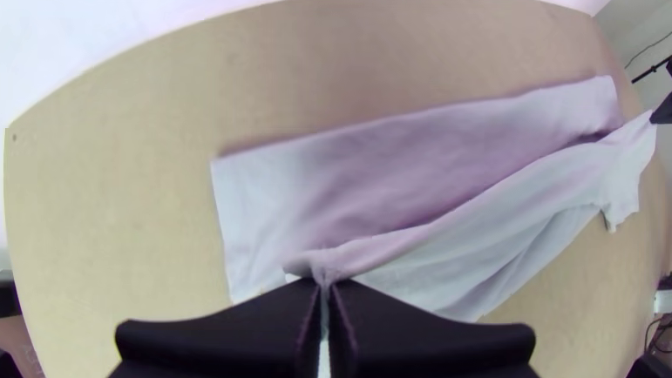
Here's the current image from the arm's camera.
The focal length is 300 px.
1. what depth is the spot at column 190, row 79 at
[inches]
That's 9.5 in.
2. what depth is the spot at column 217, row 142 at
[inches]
That's 9.2 in.
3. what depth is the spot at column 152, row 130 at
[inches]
That's 8.9 in.
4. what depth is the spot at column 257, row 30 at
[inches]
That's 10.5 in.
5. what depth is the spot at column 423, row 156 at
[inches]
That's 10.4 in.
